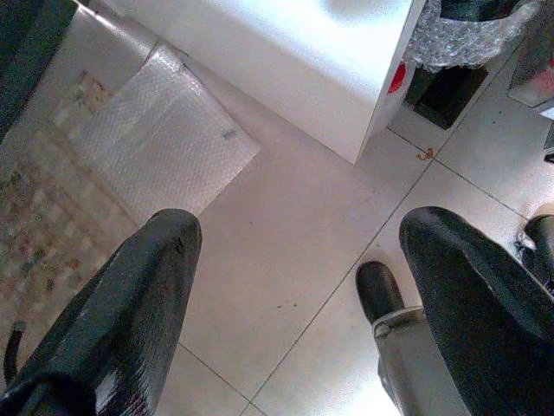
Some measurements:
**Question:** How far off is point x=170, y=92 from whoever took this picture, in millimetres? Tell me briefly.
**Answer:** From the viewpoint of this photo, point x=170, y=92 is 706 mm away.

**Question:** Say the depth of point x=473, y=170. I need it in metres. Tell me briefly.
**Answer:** The estimated depth of point x=473, y=170 from the camera is 0.607 m.

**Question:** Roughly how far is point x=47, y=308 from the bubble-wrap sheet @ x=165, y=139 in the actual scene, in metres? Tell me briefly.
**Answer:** The direct distance between point x=47, y=308 and the bubble-wrap sheet @ x=165, y=139 works out to 0.459 m.

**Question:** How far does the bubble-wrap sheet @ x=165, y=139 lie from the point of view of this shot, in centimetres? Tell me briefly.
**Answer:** The depth of the bubble-wrap sheet @ x=165, y=139 is 70.8 cm.

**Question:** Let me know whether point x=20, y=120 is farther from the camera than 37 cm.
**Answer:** Yes.

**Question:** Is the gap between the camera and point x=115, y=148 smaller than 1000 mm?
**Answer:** Yes.

